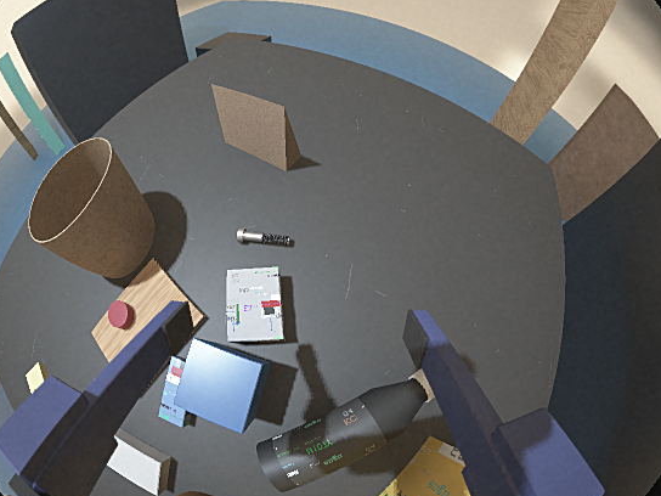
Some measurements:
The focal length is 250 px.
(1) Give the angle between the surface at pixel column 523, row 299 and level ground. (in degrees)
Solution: 0 deg
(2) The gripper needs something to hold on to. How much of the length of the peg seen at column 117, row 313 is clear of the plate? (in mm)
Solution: 12 millimeters
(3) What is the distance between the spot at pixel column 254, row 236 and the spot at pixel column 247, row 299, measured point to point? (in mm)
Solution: 70 millimeters
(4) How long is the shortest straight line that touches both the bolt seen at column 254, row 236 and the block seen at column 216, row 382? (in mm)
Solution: 104 millimeters
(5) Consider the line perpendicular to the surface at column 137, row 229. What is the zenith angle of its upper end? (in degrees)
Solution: 85 deg
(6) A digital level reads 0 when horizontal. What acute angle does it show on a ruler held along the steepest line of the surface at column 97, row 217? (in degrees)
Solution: 89 deg
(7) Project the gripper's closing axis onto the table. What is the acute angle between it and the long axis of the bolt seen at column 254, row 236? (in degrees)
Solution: 4 deg
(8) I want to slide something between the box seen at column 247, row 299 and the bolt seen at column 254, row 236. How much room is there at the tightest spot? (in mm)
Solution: 31 millimeters
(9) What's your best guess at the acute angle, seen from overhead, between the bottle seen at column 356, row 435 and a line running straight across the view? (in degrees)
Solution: 28 deg
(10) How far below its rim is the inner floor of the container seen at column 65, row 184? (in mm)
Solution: 112 millimeters
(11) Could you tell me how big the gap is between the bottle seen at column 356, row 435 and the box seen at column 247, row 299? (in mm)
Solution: 74 millimeters
